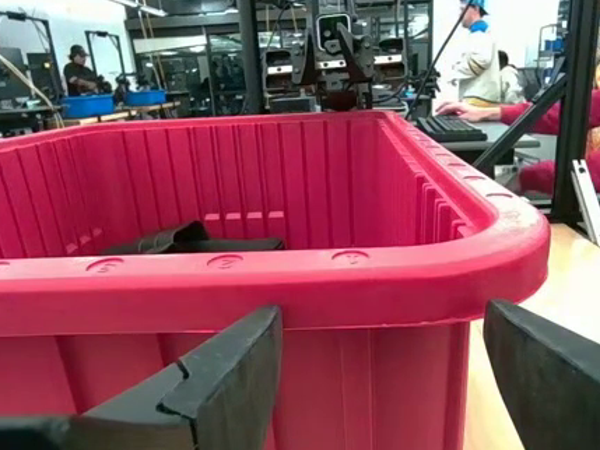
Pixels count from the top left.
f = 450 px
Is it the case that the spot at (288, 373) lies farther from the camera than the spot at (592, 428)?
Yes.

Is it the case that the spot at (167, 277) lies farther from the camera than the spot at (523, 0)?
No.

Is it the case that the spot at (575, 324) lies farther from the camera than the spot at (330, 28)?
No.

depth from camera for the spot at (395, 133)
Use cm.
39.4

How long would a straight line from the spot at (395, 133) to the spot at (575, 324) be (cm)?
27.1

